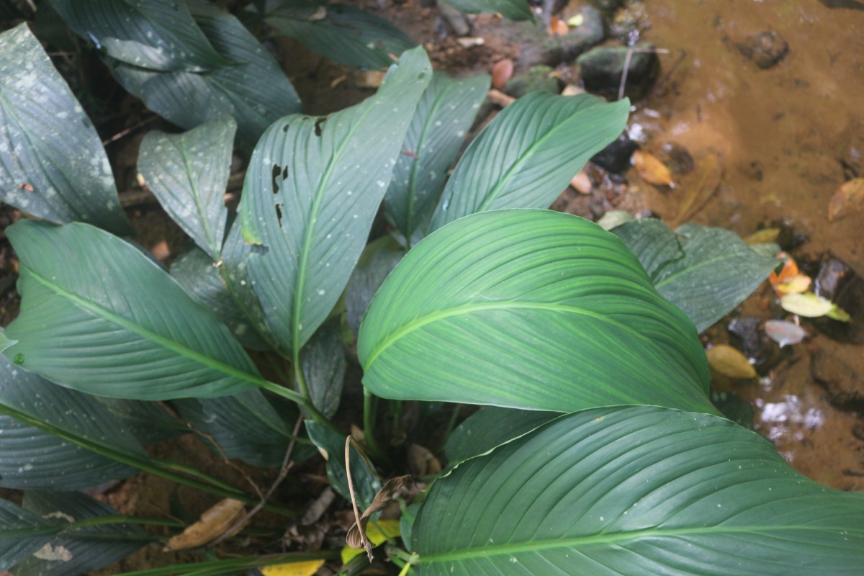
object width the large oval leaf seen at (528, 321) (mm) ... 124
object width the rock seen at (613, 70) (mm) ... 70
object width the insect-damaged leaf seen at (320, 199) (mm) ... 114
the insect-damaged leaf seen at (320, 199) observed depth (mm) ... 531
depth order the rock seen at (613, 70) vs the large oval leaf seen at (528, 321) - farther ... rock
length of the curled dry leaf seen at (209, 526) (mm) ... 84
